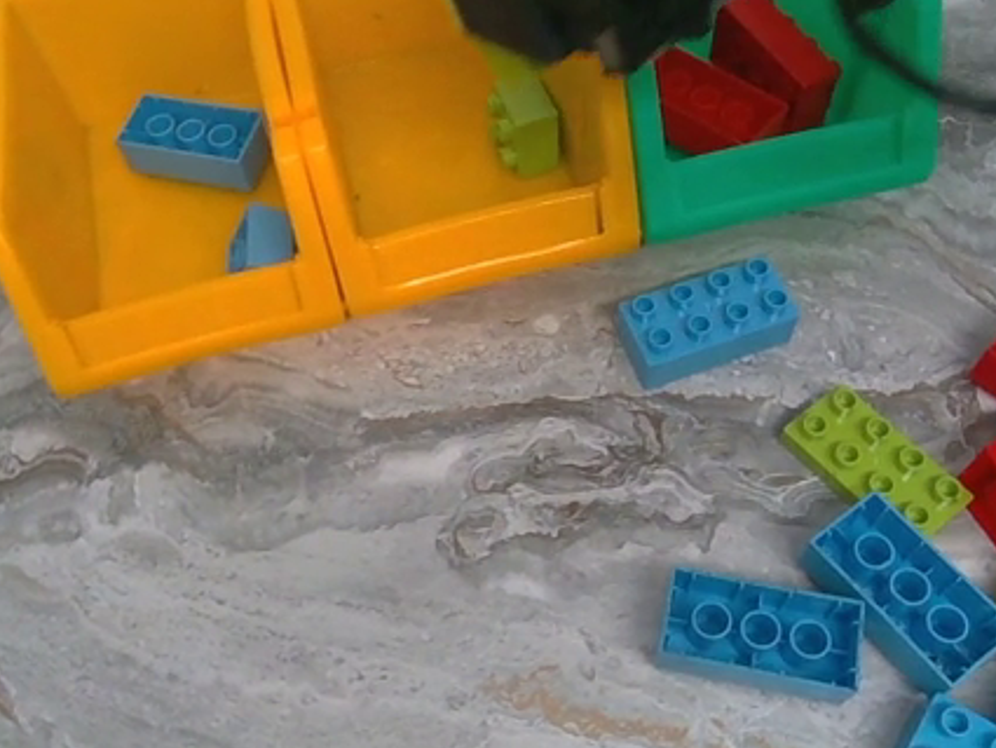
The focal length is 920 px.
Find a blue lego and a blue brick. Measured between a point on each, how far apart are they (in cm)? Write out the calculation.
Blue lego: pixel (774, 638), depth: about 30.2 cm
Blue brick: pixel (931, 620), depth: about 30.7 cm
Gap across the image: about 5.5 cm
Depth gap = 30.7 - 30.2 = 0.5 cm
Total distance = sqrt(gap across the image^2 + depth gap^2) = sqrt(5.5^2 + 0.5^2) = 5.5 cm
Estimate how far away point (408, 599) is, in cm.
34.3
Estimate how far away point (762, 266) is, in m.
0.362
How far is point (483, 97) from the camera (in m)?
0.439
